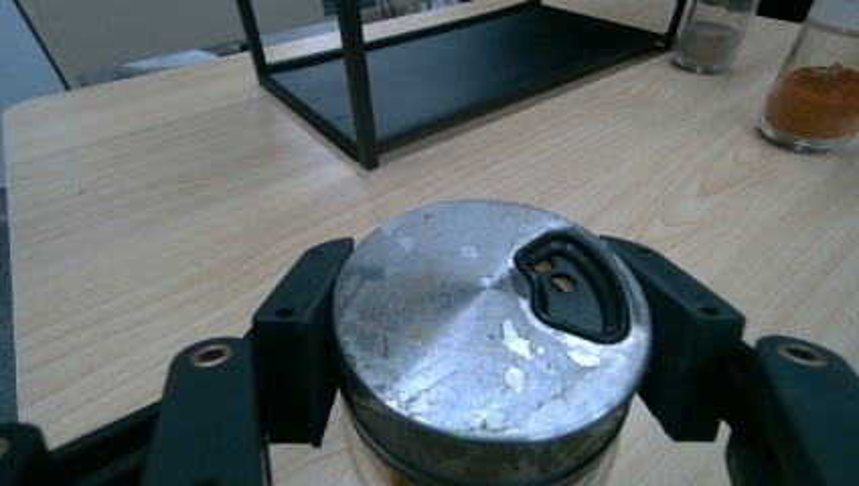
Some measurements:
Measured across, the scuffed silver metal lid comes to 53 mm.
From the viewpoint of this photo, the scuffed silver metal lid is 76 mm away.
